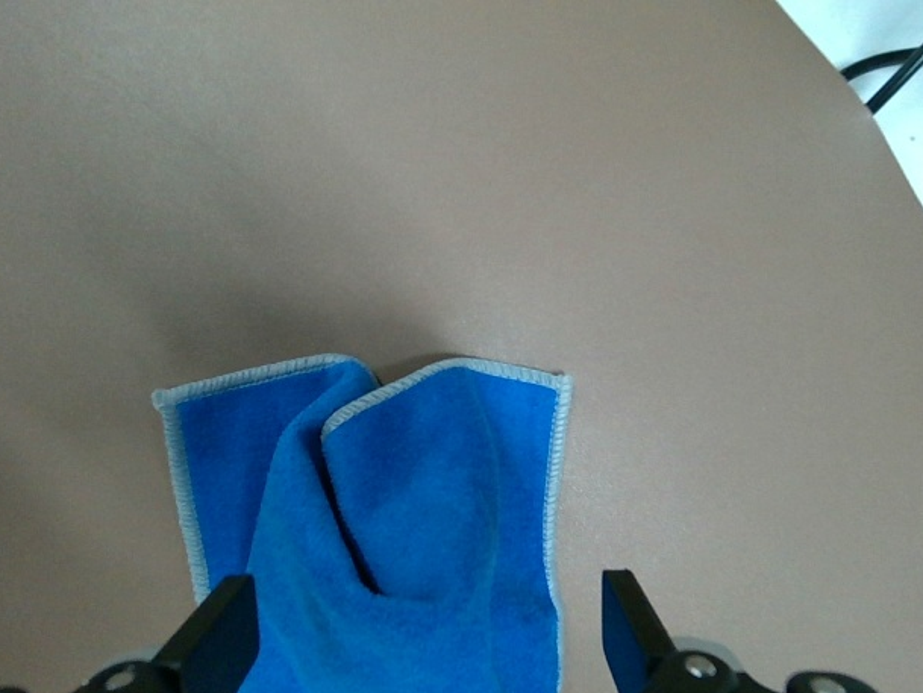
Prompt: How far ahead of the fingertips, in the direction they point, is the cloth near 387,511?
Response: 4.3 centimeters

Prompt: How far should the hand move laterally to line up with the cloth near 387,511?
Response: 1.8 centimeters to the left

